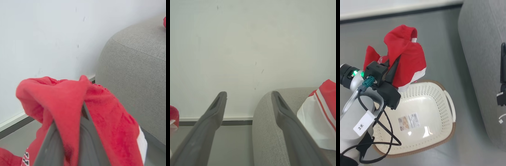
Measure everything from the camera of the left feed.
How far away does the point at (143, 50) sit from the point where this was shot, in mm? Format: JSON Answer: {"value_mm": 391}
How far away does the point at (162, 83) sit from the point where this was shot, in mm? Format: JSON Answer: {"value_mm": 354}
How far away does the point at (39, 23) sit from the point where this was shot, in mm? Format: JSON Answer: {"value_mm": 417}
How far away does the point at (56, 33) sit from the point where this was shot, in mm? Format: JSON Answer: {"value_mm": 469}
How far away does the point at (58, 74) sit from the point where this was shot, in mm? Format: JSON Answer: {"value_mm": 552}
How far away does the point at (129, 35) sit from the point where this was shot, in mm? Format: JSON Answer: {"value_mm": 438}
